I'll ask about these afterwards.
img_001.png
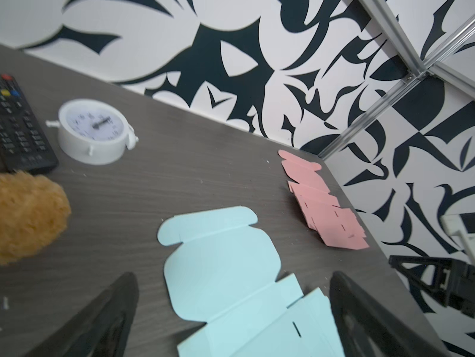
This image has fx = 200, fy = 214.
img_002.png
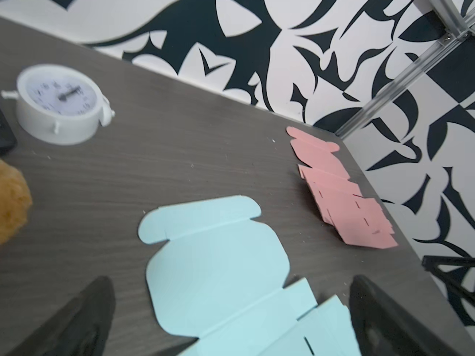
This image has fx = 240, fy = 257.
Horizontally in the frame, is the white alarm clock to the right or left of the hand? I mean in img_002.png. left
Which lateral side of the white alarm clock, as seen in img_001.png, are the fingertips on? right
